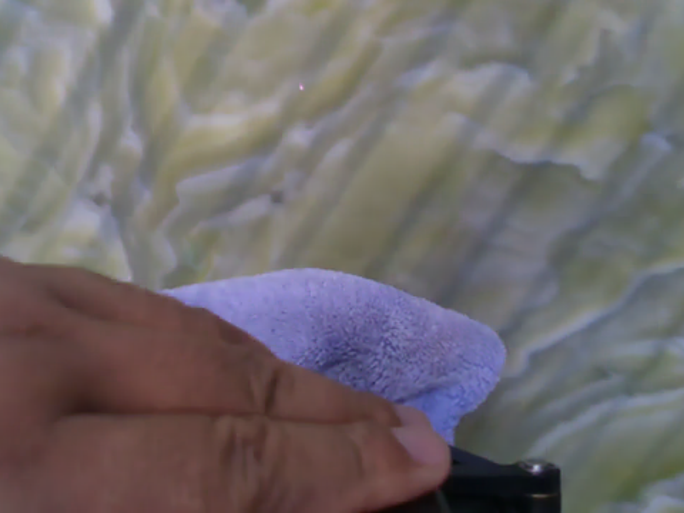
| point (3, 223) depth (inches) | 11.7 |
| point (412, 49) depth (inches) | 11.8 |
| point (318, 143) depth (inches) | 12.0 |
| point (389, 187) depth (inches) | 12.4 |
| point (597, 292) depth (inches) | 13.5 |
| point (643, 40) depth (inches) | 12.2 |
| point (463, 118) camera range (inches) | 12.2 |
| 3D distance between point (318, 143) and point (3, 223) (inches) | 5.9 |
